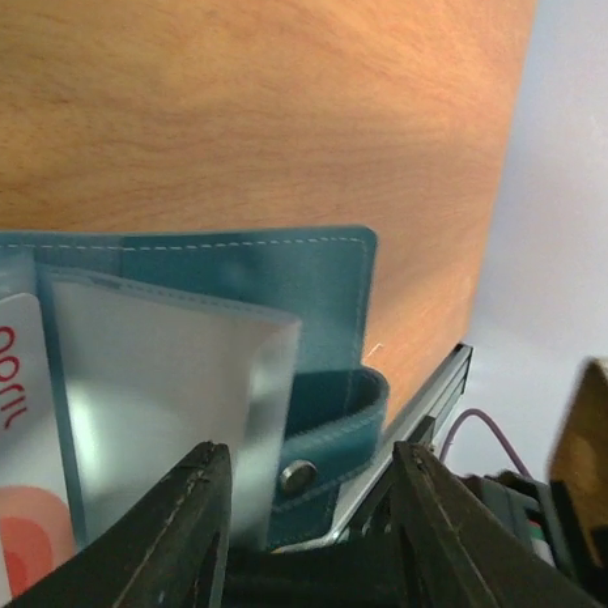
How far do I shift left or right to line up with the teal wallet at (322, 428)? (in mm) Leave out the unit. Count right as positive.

2

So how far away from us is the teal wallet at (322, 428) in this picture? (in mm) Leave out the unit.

124

